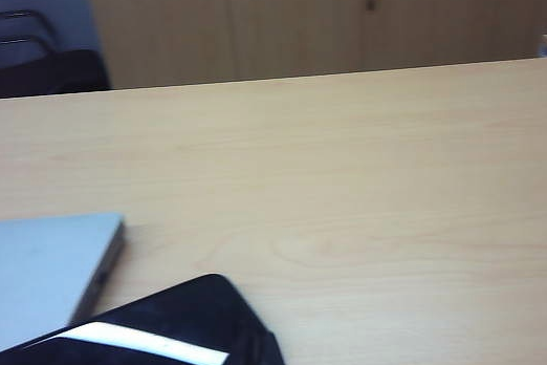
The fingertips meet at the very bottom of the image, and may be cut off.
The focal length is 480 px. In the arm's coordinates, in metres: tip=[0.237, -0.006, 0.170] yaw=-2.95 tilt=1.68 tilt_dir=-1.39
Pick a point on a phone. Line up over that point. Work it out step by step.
Phone: at (122, 359)
Spot straight below the gripper: below the picture
Offset right in the picture ~ -0.098 m
Offset up in the picture ~ 0.115 m
Picture right, in the arm's axes = (cos(yaw), sin(yaw)) = (cos(-2.95), sin(-2.95)) = (-0.982, -0.190)
Picture up, in the arm's axes = (-sin(yaw), cos(yaw)) = (0.190, -0.982)
Move = offset right * picture right + offset up * picture up = -0.098 * (-0.982, -0.190) + 0.115 * (0.190, -0.982) = (0.118, -0.094) m
Target = tip + move = (0.237, -0.006) + (0.118, -0.094) = (0.355, -0.100) m
Length of the move = sqrt(0.118**2 + (-0.094)**2) = 0.151 m
Already lined up (within 0.02 m)? 0.151 >= 0.02, so no
